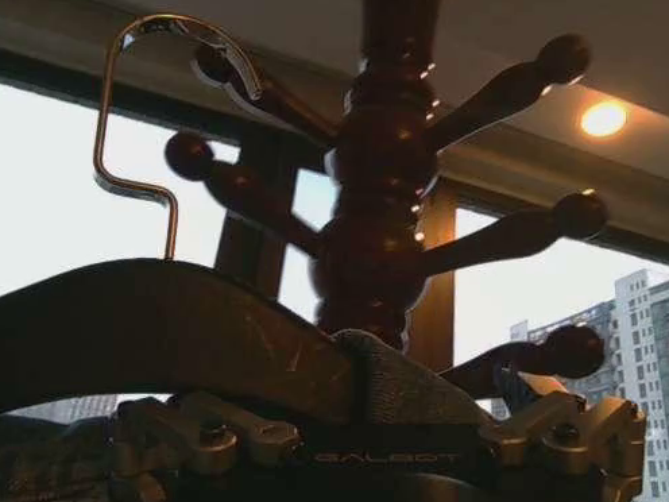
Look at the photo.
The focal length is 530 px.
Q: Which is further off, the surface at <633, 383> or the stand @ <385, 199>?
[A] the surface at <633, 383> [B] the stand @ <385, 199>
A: A
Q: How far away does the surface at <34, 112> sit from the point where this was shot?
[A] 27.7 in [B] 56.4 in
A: B
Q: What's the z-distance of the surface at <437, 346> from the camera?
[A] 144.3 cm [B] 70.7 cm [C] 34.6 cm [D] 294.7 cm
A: A
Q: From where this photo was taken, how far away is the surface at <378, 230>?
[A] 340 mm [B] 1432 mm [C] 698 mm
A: A
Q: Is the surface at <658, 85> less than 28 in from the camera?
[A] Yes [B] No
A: B
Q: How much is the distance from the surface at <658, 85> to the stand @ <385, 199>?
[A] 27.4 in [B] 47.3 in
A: B
